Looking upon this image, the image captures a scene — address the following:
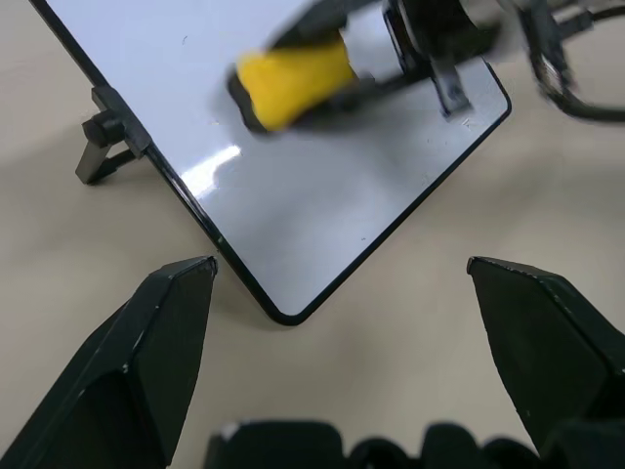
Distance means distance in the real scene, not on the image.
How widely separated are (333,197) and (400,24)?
8.8cm

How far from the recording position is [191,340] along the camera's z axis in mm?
83

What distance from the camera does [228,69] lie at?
0.185 m

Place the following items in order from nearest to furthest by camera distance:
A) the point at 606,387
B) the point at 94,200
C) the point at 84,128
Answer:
the point at 606,387 < the point at 84,128 < the point at 94,200

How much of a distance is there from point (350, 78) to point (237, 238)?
0.094 meters

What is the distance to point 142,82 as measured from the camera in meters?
0.165

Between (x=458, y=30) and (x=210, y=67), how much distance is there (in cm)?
11.3

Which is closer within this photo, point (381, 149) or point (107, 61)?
point (107, 61)

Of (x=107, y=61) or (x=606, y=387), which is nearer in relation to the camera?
(x=606, y=387)

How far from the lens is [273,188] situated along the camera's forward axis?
0.187 meters

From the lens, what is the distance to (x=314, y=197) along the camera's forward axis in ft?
0.647

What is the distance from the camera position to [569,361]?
0.065 metres

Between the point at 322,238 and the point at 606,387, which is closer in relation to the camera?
the point at 606,387

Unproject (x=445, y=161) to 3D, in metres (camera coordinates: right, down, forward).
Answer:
(0.086, -0.048, 0.247)

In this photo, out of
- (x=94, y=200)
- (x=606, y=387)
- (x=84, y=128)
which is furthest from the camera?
(x=94, y=200)

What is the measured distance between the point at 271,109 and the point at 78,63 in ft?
0.269

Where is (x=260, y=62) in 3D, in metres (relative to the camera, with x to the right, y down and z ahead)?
(-0.023, -0.077, 0.170)

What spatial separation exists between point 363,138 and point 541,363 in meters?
0.165

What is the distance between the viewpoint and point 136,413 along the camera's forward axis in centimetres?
6.2

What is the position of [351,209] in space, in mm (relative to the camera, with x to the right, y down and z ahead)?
(21, -14, 207)

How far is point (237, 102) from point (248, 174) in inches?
1.39

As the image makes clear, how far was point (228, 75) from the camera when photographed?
184 millimetres

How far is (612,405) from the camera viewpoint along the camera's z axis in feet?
0.195
